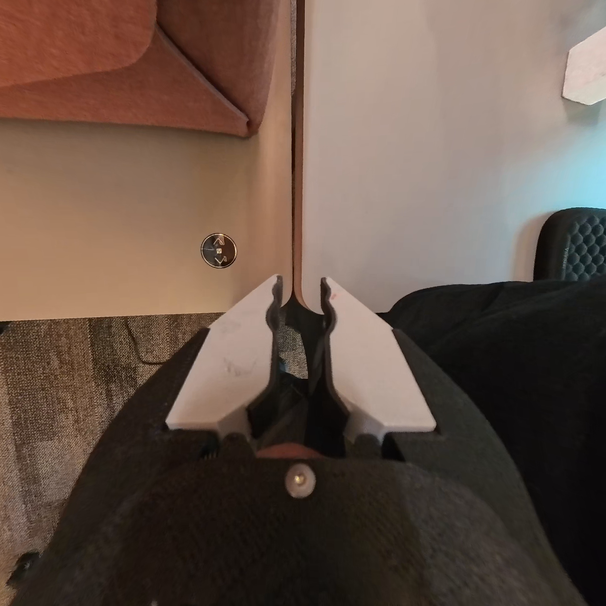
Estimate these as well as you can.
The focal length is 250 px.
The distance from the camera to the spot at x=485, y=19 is 259 mm.
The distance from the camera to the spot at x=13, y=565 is 940 mm.
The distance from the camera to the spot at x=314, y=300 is 252 mm.
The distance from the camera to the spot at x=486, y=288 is 235 mm.
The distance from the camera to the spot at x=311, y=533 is 43 mm.
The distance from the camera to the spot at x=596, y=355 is 126 mm.
